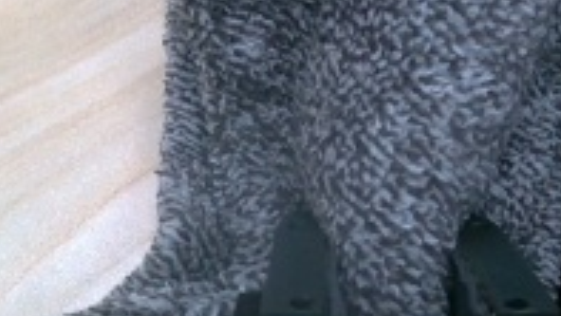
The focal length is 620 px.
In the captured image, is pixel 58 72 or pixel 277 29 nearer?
pixel 277 29

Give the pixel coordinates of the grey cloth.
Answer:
[377,64]

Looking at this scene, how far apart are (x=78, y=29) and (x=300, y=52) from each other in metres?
0.070

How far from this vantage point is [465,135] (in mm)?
77

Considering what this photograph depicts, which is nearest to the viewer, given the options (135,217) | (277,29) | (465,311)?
(465,311)

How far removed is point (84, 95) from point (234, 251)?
5.9 cm

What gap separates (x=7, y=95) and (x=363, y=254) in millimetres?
92

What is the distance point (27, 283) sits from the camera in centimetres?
11.9

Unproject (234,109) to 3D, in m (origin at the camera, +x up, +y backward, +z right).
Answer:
(0.007, -0.096, -0.007)

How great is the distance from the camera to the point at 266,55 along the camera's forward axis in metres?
0.094

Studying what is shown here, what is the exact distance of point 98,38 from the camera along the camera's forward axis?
0.464 ft

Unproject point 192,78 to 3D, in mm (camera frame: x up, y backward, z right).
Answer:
(12, -101, -14)

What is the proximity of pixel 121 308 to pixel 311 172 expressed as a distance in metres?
0.035

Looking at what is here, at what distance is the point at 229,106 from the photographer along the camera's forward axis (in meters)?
0.096

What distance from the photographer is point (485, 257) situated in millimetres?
76

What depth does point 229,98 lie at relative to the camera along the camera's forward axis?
0.096m

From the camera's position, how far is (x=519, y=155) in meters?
0.092
